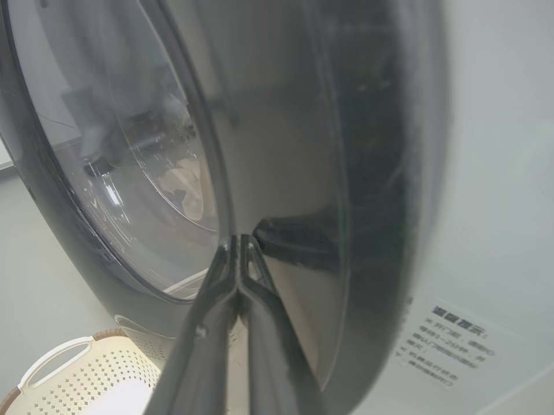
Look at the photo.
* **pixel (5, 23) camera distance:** 208 mm
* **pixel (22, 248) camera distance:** 660 mm
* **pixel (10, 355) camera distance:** 466 mm
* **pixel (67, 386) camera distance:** 406 mm
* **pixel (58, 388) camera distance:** 394 mm
